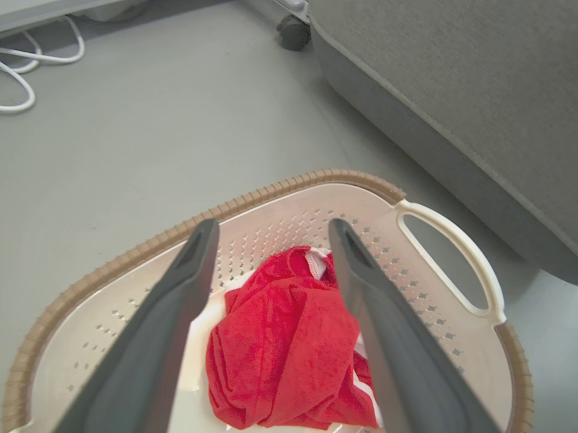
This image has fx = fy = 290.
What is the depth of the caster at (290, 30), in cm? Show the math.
Actual size ≈ 6.2 cm
Opposite edges: (281, 21), (305, 45)
Size in the image = √((305 - 281)² + (45 - 21)²) = 34 px
Distance = focal length × actual size / size in the image = 290 × 6.2 / 34 = 52.9 cm
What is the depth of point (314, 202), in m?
0.262
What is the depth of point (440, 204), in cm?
46.9
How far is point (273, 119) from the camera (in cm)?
49.8
